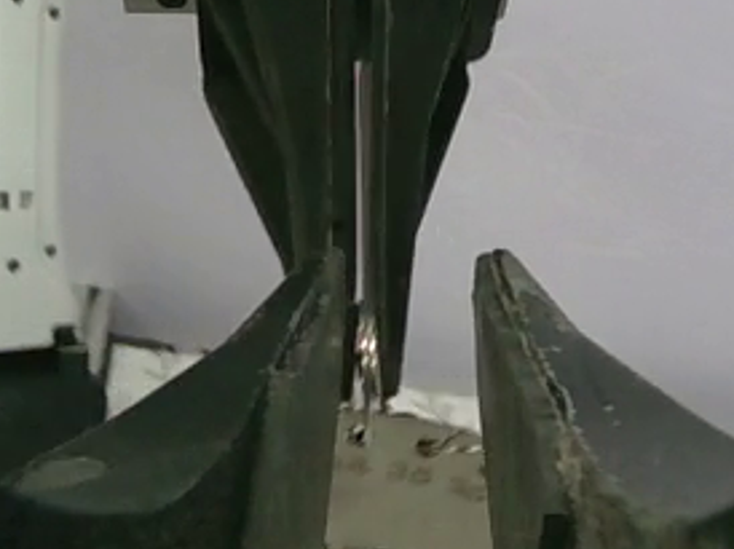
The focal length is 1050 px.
The camera is separated from the spot at column 271, row 44 by 160 millimeters.
In camera coordinates, the spot at column 729, row 215 has a depth of 872 millimeters.
Comparing how far the spot at column 550, row 239 and the spot at column 711, row 478 are from the camera, the nearer is the spot at column 711, row 478.
Comparing the spot at column 673, row 440 with the spot at column 263, row 320, the nearer to the camera is the spot at column 673, row 440.
